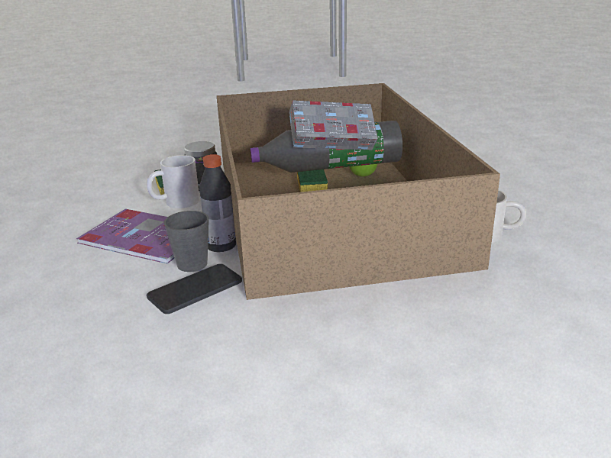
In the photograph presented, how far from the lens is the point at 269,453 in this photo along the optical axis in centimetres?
66.3

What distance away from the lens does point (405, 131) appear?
1.304 metres

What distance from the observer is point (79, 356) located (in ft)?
2.697

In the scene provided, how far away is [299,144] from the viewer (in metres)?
1.186

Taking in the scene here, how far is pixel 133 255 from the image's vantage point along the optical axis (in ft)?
3.509

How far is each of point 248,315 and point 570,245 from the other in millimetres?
582

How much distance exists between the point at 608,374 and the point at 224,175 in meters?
0.650

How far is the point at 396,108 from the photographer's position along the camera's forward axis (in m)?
1.348

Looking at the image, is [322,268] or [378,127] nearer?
[322,268]

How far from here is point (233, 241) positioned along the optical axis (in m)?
1.081

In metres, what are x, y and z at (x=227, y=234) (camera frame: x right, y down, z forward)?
(-0.138, 0.010, 1.063)

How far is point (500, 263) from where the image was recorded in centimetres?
100.9

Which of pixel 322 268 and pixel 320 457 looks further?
pixel 322 268

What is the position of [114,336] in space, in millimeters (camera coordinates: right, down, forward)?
(-274, 154, 861)

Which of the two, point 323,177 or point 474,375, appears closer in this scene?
point 474,375

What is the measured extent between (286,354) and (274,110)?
2.474ft

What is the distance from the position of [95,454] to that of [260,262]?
1.160ft
